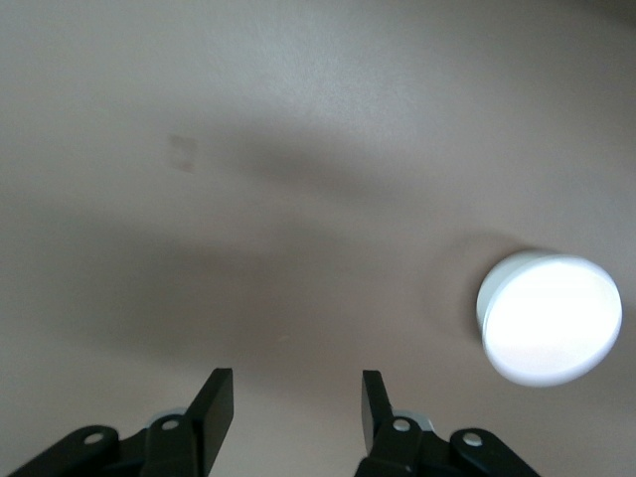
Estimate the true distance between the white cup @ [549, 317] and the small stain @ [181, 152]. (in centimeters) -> 35.8 cm
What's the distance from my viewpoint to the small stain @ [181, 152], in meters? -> 0.332 m from the camera.
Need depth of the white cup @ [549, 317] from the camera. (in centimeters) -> The depth is 34.6 cm.
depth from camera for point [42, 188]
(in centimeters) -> 33.9 cm or so.
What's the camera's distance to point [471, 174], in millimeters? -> That's 345 mm.
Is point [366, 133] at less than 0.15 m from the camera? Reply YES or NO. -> NO
